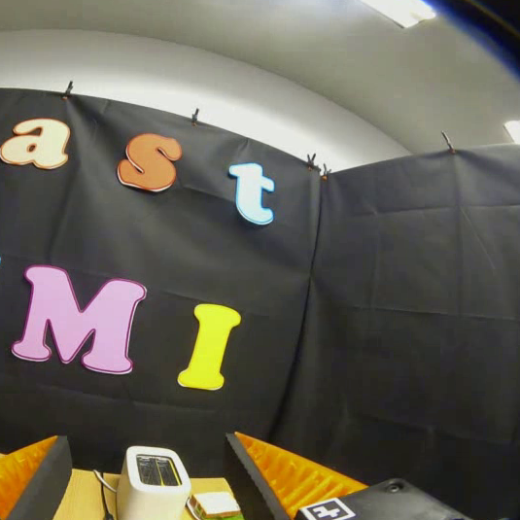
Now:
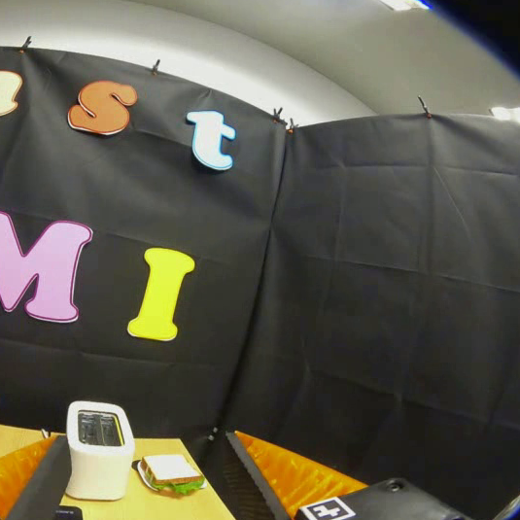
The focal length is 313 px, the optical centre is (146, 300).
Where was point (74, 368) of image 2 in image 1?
[127, 416]
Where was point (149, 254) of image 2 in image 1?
[198, 309]
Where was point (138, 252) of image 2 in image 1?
[188, 308]
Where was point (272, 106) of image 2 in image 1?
[306, 152]
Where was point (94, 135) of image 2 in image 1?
[144, 191]
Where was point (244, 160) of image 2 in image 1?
[283, 212]
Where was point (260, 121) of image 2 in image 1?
[295, 169]
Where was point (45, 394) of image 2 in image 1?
[99, 439]
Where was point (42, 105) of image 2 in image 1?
[91, 157]
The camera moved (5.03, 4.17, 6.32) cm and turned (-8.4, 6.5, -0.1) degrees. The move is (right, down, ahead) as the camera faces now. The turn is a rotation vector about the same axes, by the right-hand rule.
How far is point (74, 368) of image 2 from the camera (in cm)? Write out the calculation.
Match in image 1: (127, 416)
Lens distortion: too large to triangulate
Estimated depth ≈ 91.2 cm
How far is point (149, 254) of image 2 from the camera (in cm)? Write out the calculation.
Match in image 1: (198, 309)
Lens distortion: too large to triangulate
Estimated depth ≈ 95.2 cm
